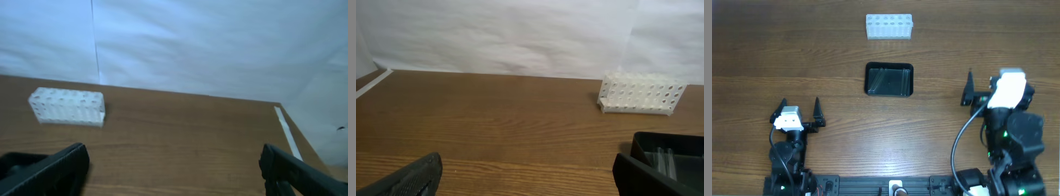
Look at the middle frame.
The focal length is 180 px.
To fit around the rack located at 641,93, the fingers should spread 4 inches.
The estimate for the length of the rack located at 641,93 is 8 inches.
